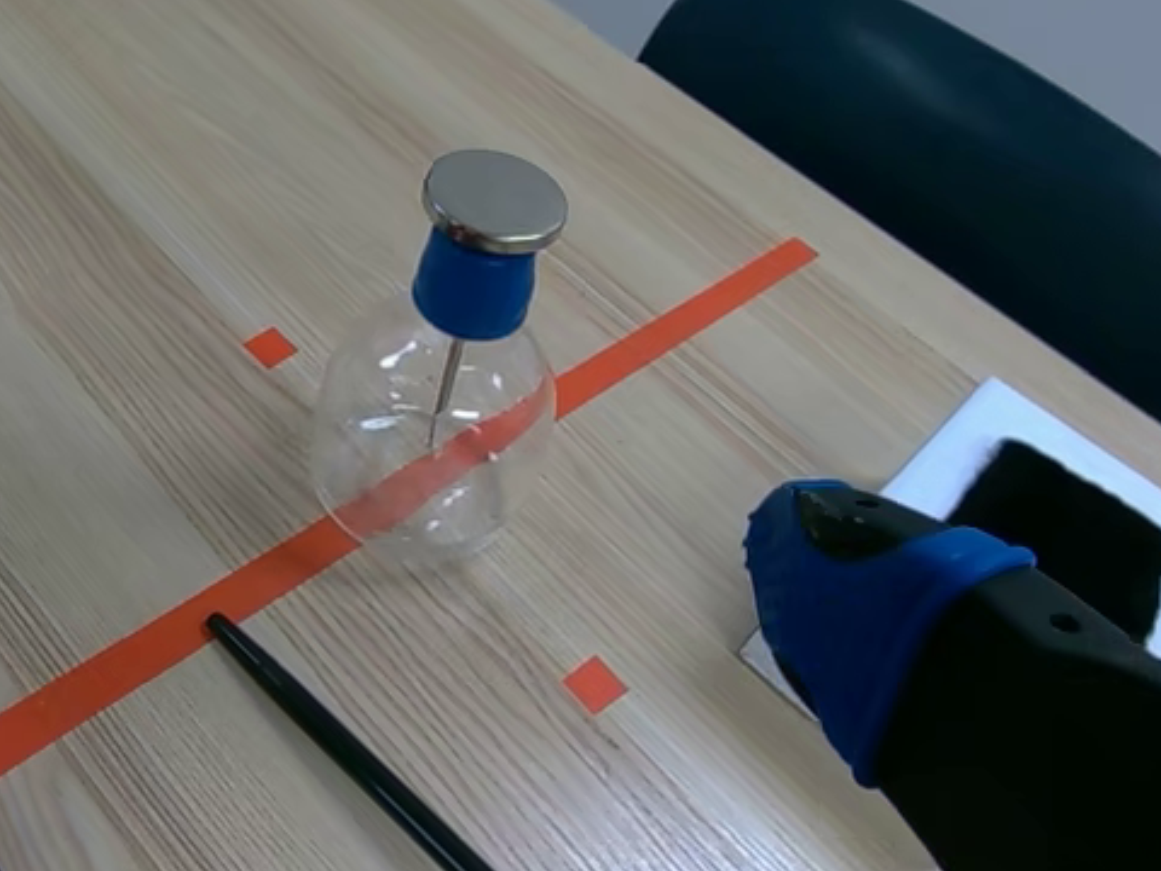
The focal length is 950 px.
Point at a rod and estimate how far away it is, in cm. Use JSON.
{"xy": [402, 802], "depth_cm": 31.9}
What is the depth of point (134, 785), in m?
0.32
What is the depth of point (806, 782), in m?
0.37
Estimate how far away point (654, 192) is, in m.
0.58
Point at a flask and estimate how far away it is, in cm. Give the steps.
Pixel: (436, 410)
Edges: (387, 555), (519, 158)
Span in the image = √((519 − 387)² + (555 − 158)²) = 418 px
Physical span ≈ 16.0 cm
Depth = focal length × physical span / span in the image = 950 × 16.0 / 418 = 36.4 cm
